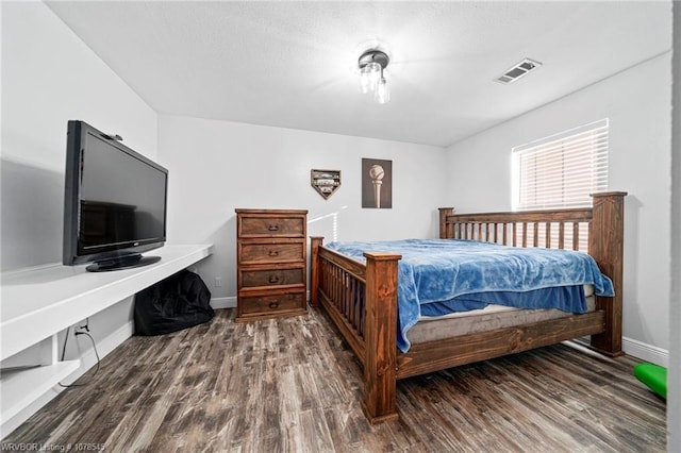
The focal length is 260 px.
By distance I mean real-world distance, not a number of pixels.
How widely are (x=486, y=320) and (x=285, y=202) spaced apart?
2.49 m

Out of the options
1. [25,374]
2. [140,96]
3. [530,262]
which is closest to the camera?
[25,374]

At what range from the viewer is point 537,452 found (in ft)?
3.86

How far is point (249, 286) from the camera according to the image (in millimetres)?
2662

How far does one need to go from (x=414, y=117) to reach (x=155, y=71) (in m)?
2.51

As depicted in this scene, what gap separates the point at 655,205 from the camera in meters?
1.87

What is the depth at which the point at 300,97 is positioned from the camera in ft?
8.12

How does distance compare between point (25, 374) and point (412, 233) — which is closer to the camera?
point (25, 374)

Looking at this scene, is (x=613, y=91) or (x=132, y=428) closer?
(x=132, y=428)

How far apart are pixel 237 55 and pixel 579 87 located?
292 centimetres

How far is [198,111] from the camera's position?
279 centimetres

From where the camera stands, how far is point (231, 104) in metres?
2.63

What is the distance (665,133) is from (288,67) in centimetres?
278

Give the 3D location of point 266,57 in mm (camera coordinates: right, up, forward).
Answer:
(-549, 1251, 1896)

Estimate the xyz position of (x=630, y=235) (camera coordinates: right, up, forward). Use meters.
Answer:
(2.26, -0.07, 2.00)

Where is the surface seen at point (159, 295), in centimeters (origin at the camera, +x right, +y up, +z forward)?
(-174, -66, 245)

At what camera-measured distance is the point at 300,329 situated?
2.43 meters

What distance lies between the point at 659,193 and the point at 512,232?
1151 mm

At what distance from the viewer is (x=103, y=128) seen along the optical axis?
6.48 feet

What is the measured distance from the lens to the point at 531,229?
8.98 feet

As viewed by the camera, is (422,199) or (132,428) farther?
(422,199)

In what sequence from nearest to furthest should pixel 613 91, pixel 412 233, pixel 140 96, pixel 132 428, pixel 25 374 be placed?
pixel 25 374 < pixel 132 428 < pixel 613 91 < pixel 140 96 < pixel 412 233

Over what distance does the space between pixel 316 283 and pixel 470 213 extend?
2.30 m
